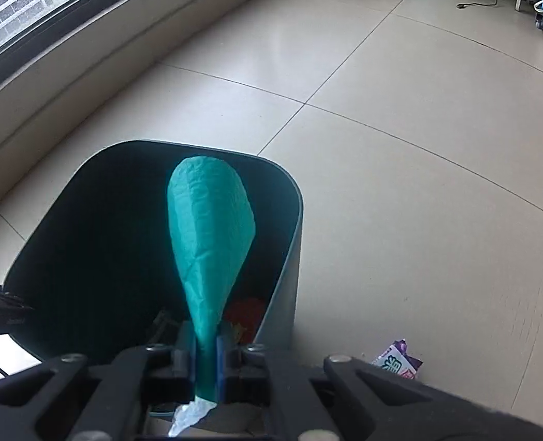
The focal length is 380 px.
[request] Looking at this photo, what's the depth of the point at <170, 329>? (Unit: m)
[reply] Depth: 0.488 meters.
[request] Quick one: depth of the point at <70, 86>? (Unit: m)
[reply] Somewhere near 0.793 meters.
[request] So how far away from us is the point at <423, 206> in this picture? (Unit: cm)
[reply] Roughly 65.1 centimeters from the viewpoint.
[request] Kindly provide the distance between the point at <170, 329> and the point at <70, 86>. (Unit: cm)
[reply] It's about 65.4 centimeters.
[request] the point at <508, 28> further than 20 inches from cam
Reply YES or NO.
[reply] YES
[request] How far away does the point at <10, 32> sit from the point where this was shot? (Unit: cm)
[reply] 66.9 centimeters or so.
